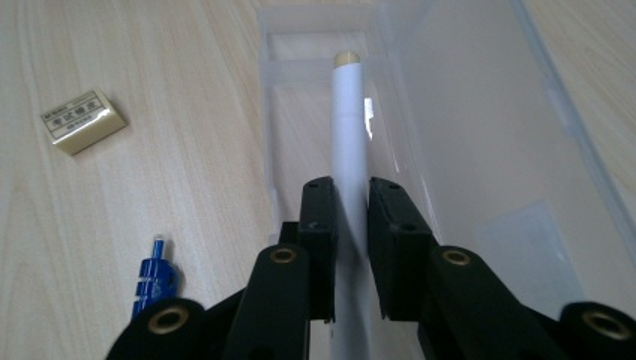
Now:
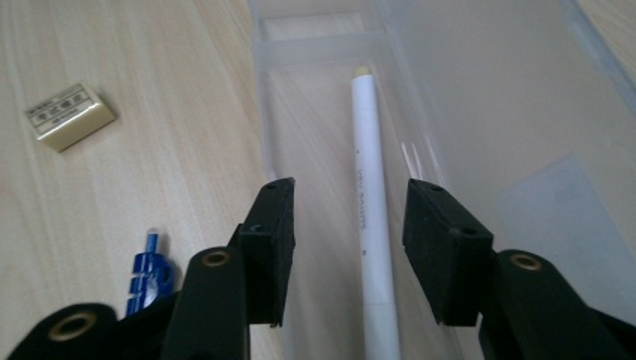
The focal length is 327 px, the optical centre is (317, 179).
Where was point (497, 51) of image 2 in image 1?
[486, 97]
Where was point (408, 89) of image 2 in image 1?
[405, 114]
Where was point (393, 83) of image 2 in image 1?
[392, 105]
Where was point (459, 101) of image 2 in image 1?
[450, 135]
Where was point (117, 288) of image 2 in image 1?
[124, 290]
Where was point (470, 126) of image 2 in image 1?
[458, 160]
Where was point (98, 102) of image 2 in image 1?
[110, 110]
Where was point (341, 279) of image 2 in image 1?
hidden
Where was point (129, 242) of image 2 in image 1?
[136, 246]
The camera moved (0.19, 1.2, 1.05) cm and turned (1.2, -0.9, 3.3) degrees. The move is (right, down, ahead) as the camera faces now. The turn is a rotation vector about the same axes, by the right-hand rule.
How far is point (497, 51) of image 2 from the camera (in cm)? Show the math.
In image 1: (486, 97)
Lens distortion: small
Without the rotation = (486, 97) rotated by (-1.2, 0.9, -3.3) degrees = (487, 94)
Parallax in y = 94 - 51 = 43 px
Pixels from centre = 94 - 179 = -85 px
Depth = (focal length × move down - pixels from centre × move ahead) / parallax = (327 × 1.2 - (-85) × 1.05) / 43 = (392.4 - (-89.25)) / 43 = 481.65 / 43 = 11.2 cm
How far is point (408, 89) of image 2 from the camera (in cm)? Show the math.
In image 1: (405, 114)
Lens distortion: small
Without the rotation = (405, 114) rotated by (-1.2, 0.9, -3.3) degrees = (406, 116)
Parallax in y = 116 - 89 = 27 px
Pixels from centre = 116 - 179 = -63 px
Depth = (focal length × move down - pixels from centre × move ahead) / parallax = (327 × 1.2 - (-63) × 1.05) / 27 = (392.4 - (-66.15)) / 27 = 458.55 / 27 = 17.0 cm
